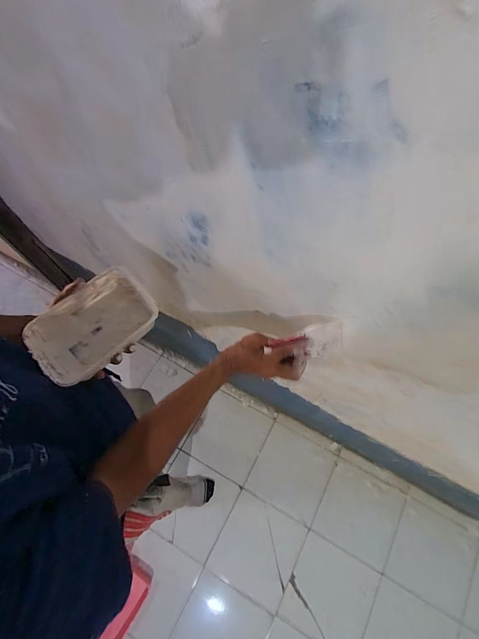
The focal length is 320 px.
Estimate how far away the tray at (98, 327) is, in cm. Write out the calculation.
Edges: (39, 367), (143, 287)
Physical size ≈ 20.0 cm
Size in the image = √((143 − 39)² + (367 − 287)²) = 131 px
Depth = focal length × physical size / size in the image = 320 × 20.0 / 131 = 48.9 cm
